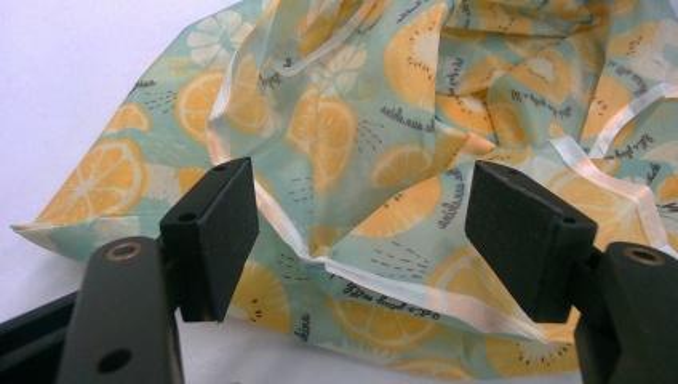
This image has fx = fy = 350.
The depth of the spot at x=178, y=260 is 7.3cm.
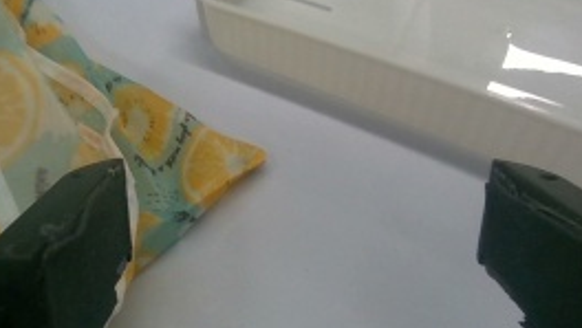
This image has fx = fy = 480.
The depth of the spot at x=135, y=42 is 29.3cm.
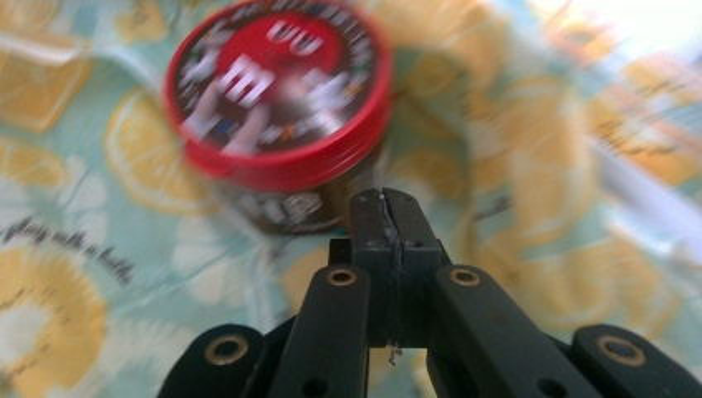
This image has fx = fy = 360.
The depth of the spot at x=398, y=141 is 15.5cm.
